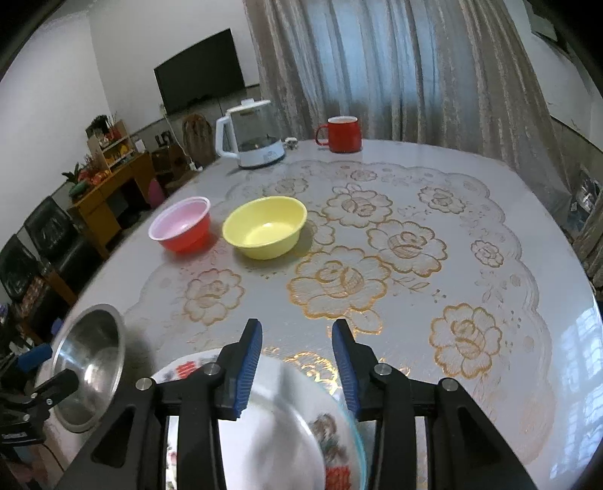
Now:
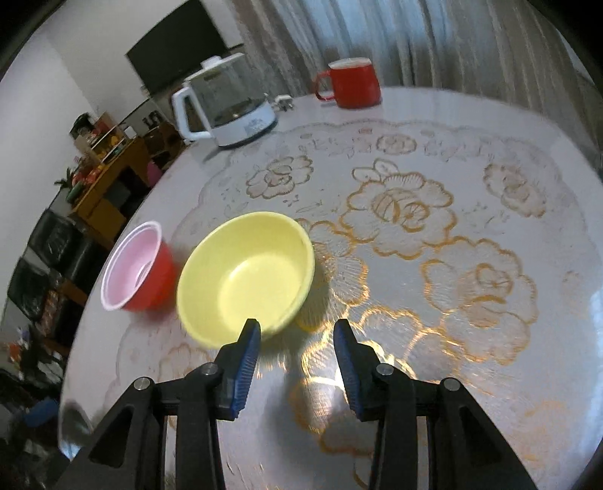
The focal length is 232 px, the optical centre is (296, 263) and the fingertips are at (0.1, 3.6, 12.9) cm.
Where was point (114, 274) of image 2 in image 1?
[165, 221]
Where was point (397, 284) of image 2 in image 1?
[352, 237]
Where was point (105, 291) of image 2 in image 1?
[154, 230]
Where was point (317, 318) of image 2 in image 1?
[305, 250]
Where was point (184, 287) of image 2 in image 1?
[224, 232]
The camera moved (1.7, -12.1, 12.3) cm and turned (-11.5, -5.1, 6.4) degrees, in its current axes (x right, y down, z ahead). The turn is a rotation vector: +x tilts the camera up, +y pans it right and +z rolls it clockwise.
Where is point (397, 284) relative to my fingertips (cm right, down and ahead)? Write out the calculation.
Match in image 1: (352, 237)
Lens distortion: small
Corrected for the turn = (352, 237) rotated by (11.5, 5.1, -6.4) degrees = (371, 179)
Parallax in y = 179 - 284 = -105 px
Pixels from centre = 179 - 263 = -84 px
Depth = (focal length · move down - pixels from centre · move ahead) / parallax = (232 · (-12.1) - (-84) · 12.3) / (-105) = (-2807.2 - (-1033.2)) / (-105) = -1774 / (-105) = 16.9 cm
Right of the camera ≈ 8.0 cm
Down from the camera ≈ 1.6 cm
From the fingertips = (right, down, depth) - fingertips = (8.0, 1.6, 16.9) - (0.1, 3.6, 12.9) = (7.9, -2.0, 4.0) cm
Between the fingers? no
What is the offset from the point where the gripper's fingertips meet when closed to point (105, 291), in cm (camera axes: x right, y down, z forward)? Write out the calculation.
Match in image 1: (154, 230)
Lens distortion: too large to triangulate
Depth ≈ 20.7 cm
Right of the camera ≈ -23.0 cm
Down from the camera ≈ 3.5 cm
From the fingertips = (right, down, depth) - fingertips = (-23.0, 3.5, 20.7) - (0.1, 3.6, 12.9) = (-23.1, -0.1, 7.8) cm
Between the fingers? no
